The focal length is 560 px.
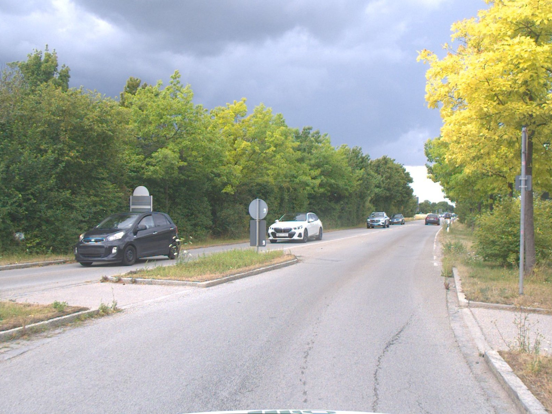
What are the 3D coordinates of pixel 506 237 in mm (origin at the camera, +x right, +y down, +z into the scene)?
(5825, 730, 14233)

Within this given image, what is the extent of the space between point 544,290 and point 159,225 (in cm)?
1101

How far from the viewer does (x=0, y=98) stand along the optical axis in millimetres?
18806

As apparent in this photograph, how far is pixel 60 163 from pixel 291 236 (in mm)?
12554

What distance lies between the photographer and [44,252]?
17.5m

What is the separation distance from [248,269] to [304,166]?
30288 millimetres

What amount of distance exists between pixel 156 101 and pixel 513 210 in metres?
17.7

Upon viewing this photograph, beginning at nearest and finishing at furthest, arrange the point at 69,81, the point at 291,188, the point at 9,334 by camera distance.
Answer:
1. the point at 9,334
2. the point at 69,81
3. the point at 291,188

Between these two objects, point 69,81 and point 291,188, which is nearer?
point 69,81

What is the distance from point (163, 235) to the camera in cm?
1687

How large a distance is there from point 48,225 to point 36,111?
415 centimetres

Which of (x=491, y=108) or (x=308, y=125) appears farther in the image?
(x=308, y=125)

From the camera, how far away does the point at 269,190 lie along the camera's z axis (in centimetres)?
3840

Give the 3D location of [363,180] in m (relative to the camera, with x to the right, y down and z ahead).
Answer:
(9.31, -2.68, 59.87)

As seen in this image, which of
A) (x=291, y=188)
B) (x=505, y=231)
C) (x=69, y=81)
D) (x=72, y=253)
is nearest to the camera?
(x=505, y=231)

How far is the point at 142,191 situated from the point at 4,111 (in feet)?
23.6

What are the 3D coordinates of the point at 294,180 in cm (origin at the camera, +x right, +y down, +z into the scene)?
(135, -187, 4203)

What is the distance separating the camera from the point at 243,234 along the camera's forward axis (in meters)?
33.1

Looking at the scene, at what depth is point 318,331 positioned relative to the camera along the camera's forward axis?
660 centimetres

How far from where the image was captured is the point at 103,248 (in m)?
15.2

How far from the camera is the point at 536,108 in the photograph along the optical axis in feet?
32.1

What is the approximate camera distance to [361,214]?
224ft

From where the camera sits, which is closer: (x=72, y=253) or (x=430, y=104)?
(x=430, y=104)
